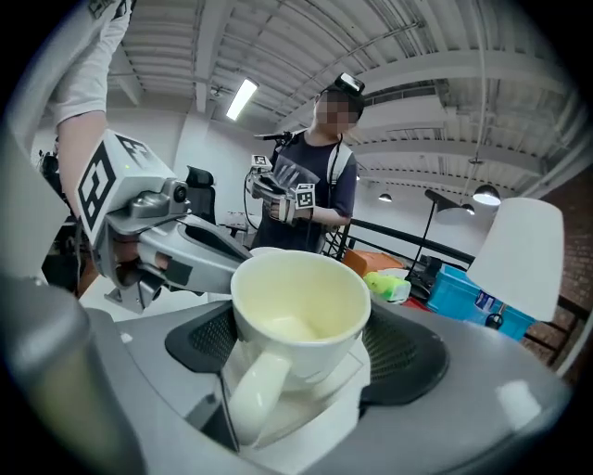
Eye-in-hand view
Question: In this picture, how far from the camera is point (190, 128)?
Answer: ~2.18 metres

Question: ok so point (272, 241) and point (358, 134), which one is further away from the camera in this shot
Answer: Point (358, 134)

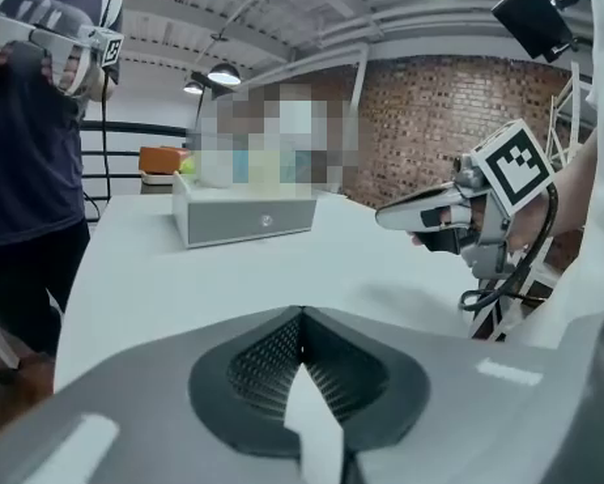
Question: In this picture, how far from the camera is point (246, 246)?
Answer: ~0.29 metres

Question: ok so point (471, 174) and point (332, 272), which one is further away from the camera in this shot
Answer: Point (332, 272)

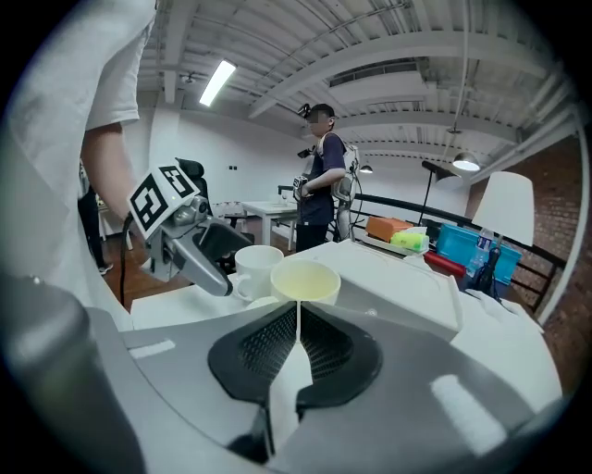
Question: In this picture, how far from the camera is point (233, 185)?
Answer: ~3.21 metres

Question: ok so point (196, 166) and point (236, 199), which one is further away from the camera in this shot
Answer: Point (236, 199)

